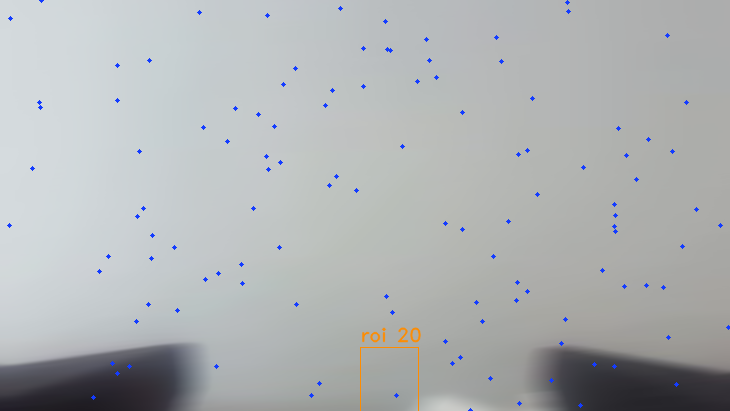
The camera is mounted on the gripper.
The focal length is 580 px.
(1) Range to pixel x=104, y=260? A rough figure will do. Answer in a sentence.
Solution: It's 829 mm away.
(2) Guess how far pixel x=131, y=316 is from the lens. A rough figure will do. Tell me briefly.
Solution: Maybe 828 mm.
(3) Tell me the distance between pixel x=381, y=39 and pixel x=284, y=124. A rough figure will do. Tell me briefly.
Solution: Estimated: 172 mm.
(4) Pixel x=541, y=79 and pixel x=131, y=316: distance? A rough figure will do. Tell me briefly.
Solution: About 685 mm.
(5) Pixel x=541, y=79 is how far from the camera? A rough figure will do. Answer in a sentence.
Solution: It's roughly 709 mm from the lens.
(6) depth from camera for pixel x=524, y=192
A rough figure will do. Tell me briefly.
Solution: 724 mm or so.
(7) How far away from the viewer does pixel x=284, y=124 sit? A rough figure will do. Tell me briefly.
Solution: Somewhere near 764 mm.
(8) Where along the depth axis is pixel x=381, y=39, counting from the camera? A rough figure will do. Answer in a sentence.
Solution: It's 734 mm away.
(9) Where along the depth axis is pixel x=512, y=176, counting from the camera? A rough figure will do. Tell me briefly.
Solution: 725 mm.
